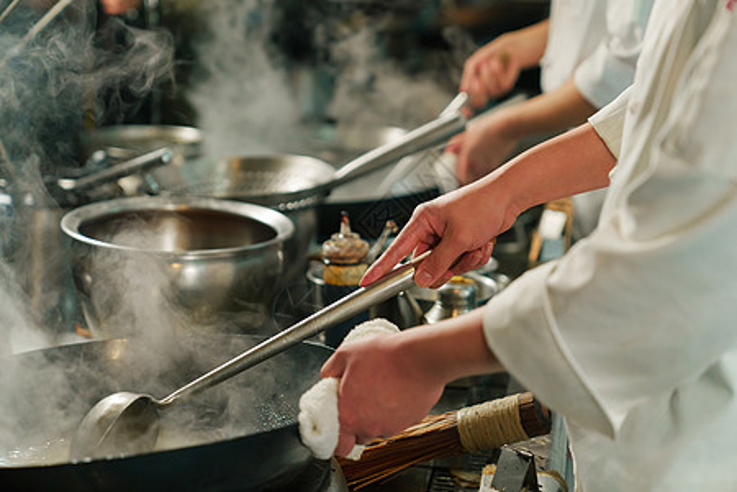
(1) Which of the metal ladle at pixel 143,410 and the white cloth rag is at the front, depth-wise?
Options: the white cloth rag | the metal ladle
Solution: the white cloth rag
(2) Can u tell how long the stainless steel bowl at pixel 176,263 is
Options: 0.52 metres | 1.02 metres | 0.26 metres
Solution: 0.26 metres
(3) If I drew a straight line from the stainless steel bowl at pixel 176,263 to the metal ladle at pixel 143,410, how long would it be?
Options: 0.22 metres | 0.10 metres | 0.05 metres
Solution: 0.22 metres
